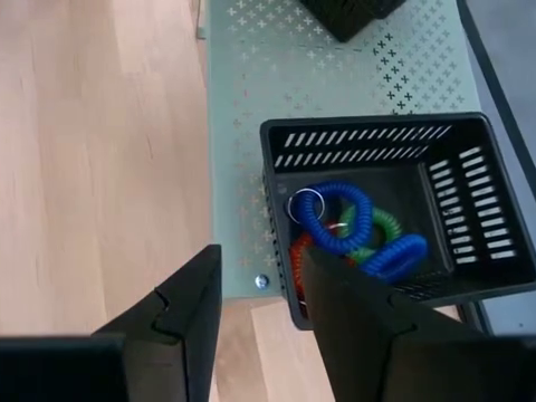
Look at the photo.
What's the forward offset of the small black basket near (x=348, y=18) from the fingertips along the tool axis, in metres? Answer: 0.216
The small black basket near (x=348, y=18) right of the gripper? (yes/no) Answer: Yes
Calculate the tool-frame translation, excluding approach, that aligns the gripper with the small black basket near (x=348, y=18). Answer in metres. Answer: 0.080 to the right / 0.089 up
